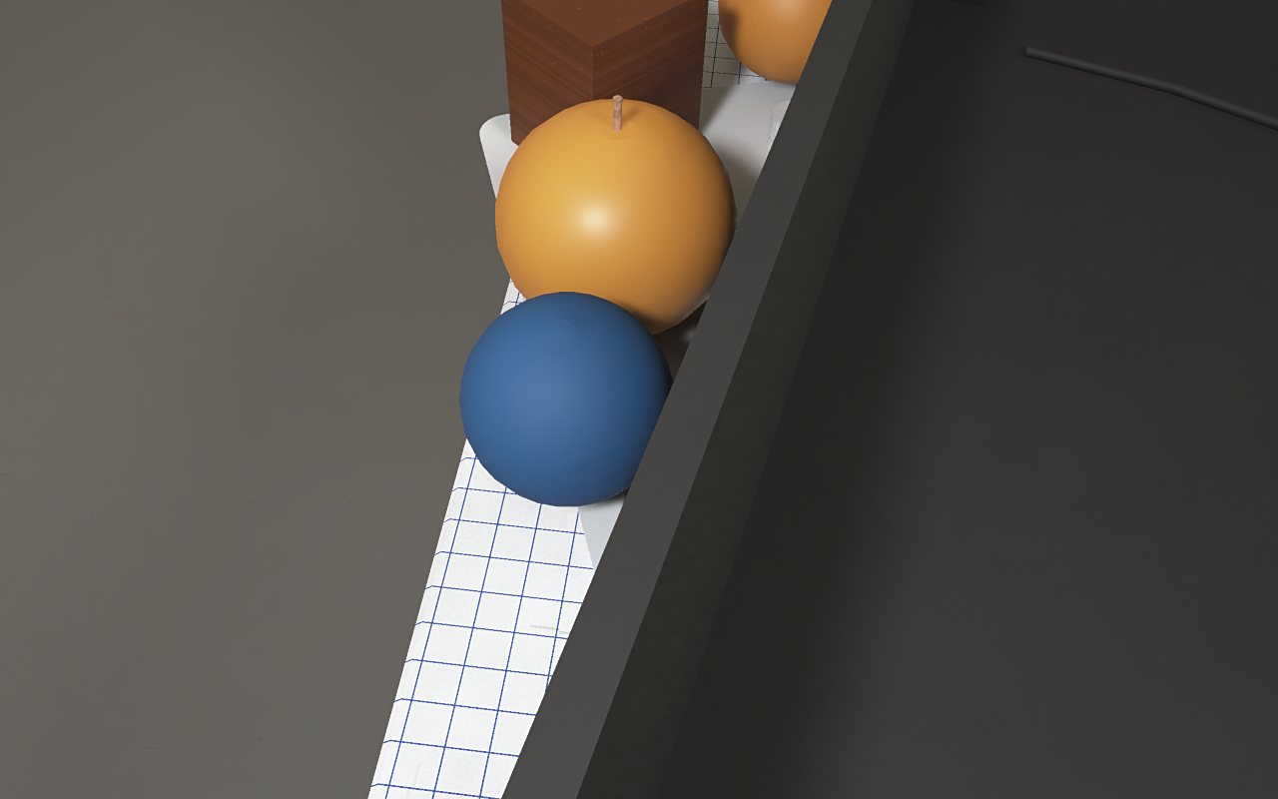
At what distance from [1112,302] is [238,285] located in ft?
4.434

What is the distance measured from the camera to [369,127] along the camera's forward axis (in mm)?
1758

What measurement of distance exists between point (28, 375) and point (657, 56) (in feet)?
4.232

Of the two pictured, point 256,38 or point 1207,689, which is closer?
point 1207,689

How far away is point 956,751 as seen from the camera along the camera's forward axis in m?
0.272

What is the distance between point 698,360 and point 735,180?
23.2 cm

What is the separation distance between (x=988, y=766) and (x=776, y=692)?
0.052m

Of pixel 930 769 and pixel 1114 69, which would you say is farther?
pixel 1114 69

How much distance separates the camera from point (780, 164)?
0.228 metres

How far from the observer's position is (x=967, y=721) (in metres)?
0.277

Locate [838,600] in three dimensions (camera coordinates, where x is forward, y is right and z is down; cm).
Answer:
(29.8, 5.2, 5.3)

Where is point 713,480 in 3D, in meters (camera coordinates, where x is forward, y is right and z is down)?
(0.204, 0.013, 0.015)

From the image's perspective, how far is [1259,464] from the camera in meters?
0.330

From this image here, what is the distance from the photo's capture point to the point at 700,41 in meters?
0.391

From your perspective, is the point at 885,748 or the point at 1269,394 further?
the point at 1269,394

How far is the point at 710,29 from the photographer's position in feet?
1.569

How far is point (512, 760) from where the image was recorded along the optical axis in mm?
271
